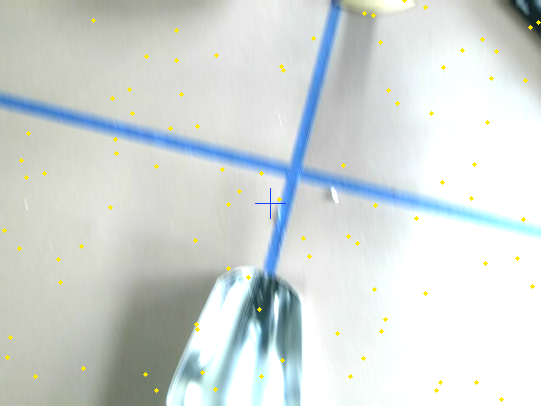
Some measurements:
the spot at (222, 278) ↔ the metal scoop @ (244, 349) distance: 6 cm
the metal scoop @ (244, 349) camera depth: 31 cm
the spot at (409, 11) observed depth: 35 cm
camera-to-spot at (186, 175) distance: 34 cm
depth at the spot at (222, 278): 33 cm
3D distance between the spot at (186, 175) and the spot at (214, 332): 13 cm
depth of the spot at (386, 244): 33 cm
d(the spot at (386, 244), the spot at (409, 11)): 21 cm
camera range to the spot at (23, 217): 33 cm
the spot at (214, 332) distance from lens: 30 cm
